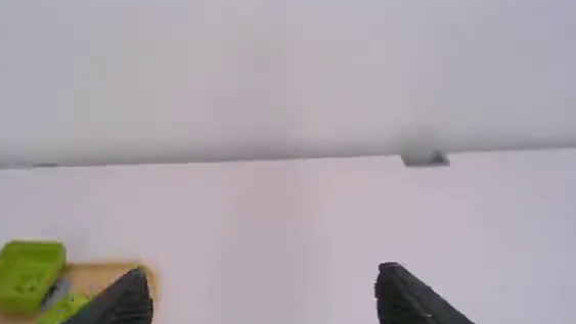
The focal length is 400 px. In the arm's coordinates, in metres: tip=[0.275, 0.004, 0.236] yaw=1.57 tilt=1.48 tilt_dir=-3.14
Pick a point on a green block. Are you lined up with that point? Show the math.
Green block: pixel (21, 277)
Going straight down, the gripper lands: below the image
Gap right in the image ≈ -0.249 m
Gap up in the image ≈ 0.204 m
Image right, in the arm's axes = (cos(yaw), sin(yaw)) = (cos(1.57), sin(1.57)) = (0.001, 1.000)
Image up, in the arm's axes = (-sin(yaw), cos(yaw)) = (-1.000, 0.001)
Move = gap right · image right + gap up · image up = -0.249 · (0.001, 1.000) + 0.204 · (-1.000, 0.001) = (-0.204, -0.249) m
Goal = tip + move = (0.275, 0.004) + (-0.204, -0.249) = (0.071, -0.245) m
Distance to move = √((-0.204)² + (-0.249)²) = 0.322 m
Lined up (within 0.02 m)? 0.322 ≥ 0.02, so no
